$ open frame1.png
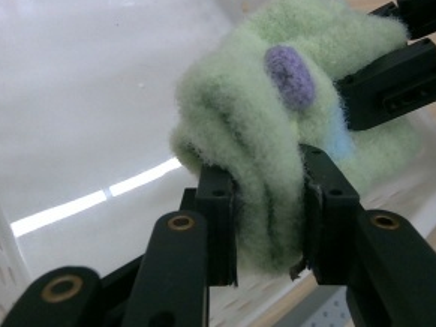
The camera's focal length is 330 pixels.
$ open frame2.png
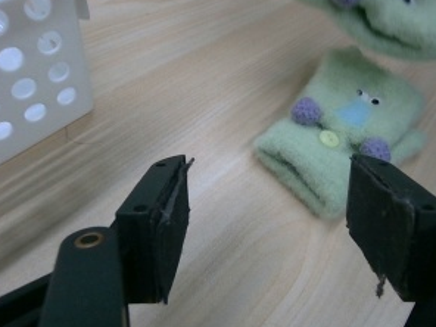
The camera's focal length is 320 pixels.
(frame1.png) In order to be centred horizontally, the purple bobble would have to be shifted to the left.
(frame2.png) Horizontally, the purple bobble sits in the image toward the right.
